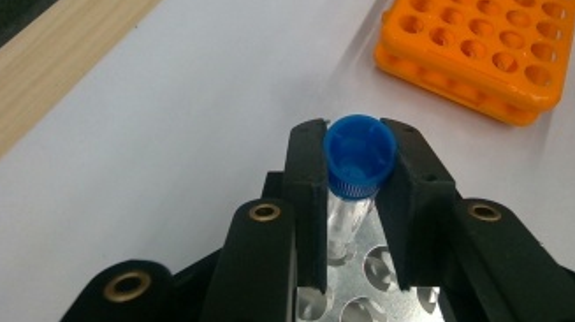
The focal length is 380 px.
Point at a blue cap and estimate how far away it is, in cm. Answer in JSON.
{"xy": [359, 139], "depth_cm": 9.9}
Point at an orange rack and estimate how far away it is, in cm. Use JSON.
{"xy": [479, 29], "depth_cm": 27.3}
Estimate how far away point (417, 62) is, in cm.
25.9
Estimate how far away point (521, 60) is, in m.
0.253
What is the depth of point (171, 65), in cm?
29.3
